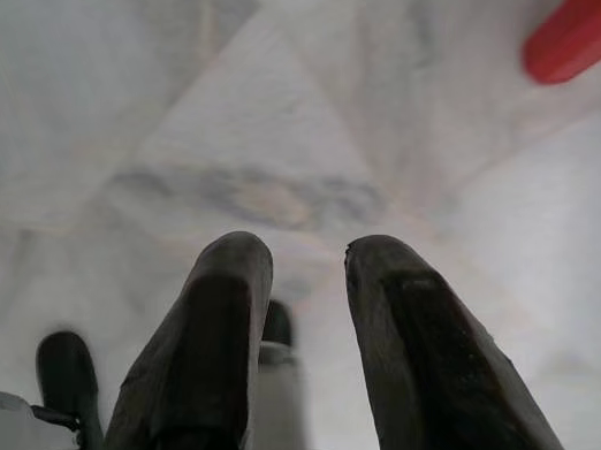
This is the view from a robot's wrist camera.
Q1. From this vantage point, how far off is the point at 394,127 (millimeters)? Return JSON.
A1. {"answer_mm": 654}

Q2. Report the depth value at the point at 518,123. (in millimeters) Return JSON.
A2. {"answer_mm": 652}

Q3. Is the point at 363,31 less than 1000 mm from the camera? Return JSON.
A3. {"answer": true}

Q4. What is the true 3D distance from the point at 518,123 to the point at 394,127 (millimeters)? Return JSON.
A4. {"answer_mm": 174}

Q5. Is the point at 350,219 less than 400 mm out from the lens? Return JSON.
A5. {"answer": false}

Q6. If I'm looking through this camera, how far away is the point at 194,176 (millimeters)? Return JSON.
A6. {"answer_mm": 658}

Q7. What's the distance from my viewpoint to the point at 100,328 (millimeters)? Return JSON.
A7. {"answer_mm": 662}

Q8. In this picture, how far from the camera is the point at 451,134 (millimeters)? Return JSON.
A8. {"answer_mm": 653}

